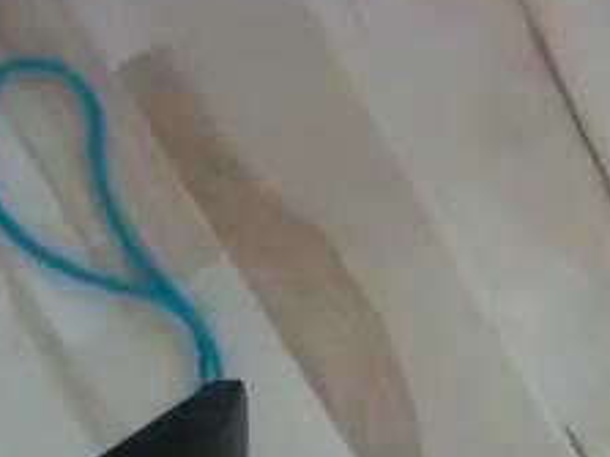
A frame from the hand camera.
What is the depth value of point [351, 75]? 19.6 cm
Quick one: depth of point [422, 398]? 21.0 cm
In this picture, how far from the camera is point [266, 72]? 19.7 cm
what depth is point [447, 244] at 20.2 cm
What's the straight distance from point [12, 39] over to point [447, 244]? 10.5 cm
For this image, determine the depth of point [581, 384]. 20.7 cm
